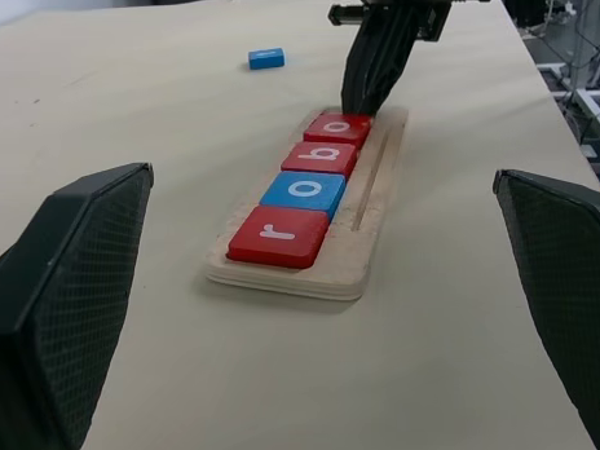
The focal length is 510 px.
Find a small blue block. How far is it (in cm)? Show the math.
Location: (272, 58)
Edge pixels: (248, 61), (283, 57)
Apparent size = √((283 − 248)² + (61 − 57)²) = 35 px
True size ≈ 3.0 cm
Distance = focal length × true size / apparent size = 510 × 3.0 / 35 = 43.7 cm
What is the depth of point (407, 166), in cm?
26.7
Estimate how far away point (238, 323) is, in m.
0.175
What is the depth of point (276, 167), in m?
0.263
